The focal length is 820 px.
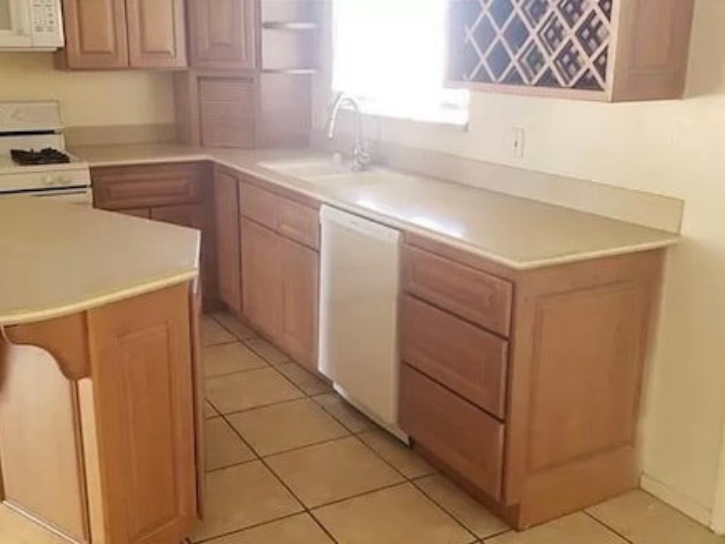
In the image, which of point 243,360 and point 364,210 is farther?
point 243,360

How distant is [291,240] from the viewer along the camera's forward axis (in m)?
3.56

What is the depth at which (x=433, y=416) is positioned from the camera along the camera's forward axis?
278 centimetres

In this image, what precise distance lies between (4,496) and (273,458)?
3.18 ft

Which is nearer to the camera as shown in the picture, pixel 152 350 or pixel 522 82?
pixel 152 350

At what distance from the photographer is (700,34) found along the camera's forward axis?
2.43 meters

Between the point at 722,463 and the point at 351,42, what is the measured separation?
2696 millimetres

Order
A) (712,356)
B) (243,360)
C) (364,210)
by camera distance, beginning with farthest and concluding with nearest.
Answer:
1. (243,360)
2. (364,210)
3. (712,356)

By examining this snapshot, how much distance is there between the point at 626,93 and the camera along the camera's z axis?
2392mm

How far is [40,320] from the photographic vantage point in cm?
177

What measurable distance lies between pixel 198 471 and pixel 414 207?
1.22 m

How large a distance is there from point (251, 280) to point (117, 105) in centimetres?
141

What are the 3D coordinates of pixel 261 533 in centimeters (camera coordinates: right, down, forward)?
(-31, 80, 250)

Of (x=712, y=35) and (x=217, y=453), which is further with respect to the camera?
(x=217, y=453)

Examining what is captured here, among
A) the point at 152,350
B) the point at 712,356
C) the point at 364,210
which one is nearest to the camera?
the point at 152,350

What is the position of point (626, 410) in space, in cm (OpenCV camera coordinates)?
(85, 44, 269)

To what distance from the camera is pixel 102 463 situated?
6.61 ft

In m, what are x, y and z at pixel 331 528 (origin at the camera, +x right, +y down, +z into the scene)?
(-0.10, 0.79, 2.55)

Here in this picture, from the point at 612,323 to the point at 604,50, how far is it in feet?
2.67

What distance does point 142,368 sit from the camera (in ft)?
6.79

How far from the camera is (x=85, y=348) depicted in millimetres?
1904

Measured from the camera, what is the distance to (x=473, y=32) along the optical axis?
288 cm

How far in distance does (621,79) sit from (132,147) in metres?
2.95
